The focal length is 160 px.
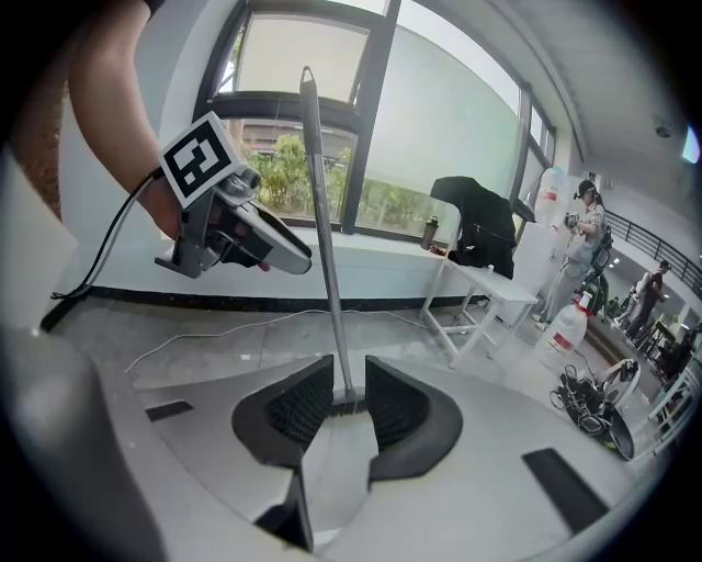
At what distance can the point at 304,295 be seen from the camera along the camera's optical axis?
822 mm

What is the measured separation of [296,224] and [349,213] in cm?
31.0

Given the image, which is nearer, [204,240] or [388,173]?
[204,240]

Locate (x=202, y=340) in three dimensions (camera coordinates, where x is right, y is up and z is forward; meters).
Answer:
(-0.647, -0.269, 0.549)

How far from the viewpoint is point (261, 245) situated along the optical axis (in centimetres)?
16.2

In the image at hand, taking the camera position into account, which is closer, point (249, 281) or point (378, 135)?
point (249, 281)

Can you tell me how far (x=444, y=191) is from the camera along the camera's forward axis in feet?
2.287

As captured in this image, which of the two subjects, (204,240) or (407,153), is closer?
(204,240)

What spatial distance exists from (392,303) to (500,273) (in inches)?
26.69

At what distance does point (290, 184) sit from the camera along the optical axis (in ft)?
2.854

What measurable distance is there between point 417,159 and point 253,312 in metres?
1.376

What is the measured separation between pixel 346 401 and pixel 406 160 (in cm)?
130.7

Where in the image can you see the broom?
(328, 274)

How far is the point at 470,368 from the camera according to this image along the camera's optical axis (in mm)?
687

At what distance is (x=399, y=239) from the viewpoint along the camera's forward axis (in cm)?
112.2

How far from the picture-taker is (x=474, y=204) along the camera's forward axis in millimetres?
673

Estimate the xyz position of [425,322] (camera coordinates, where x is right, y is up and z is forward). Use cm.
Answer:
(46.4, -27.2, 97.5)

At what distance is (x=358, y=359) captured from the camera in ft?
2.214
